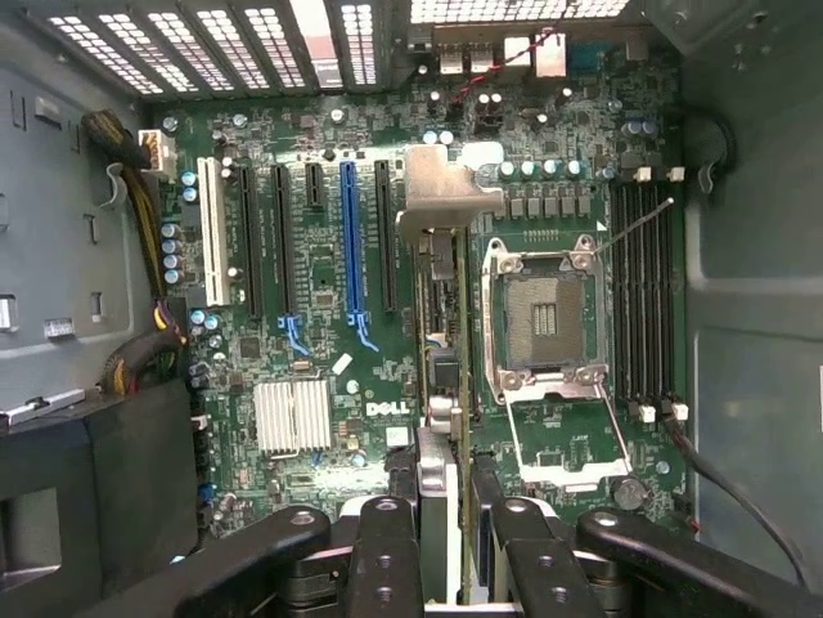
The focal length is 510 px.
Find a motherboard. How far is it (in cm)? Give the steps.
Location: (324, 314)
Edges: (187, 301), (682, 286)
Size in the image = sqrt((682 - 187)^2 + (301 - 286)^2) = 495 px
Physical size: about 30.6 cm
Depth = focal length * physical size / size in the image = 510 * 30.6 / 495 = 31.5 cm
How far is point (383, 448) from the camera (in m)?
0.32
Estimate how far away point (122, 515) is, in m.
0.22
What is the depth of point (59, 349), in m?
0.22
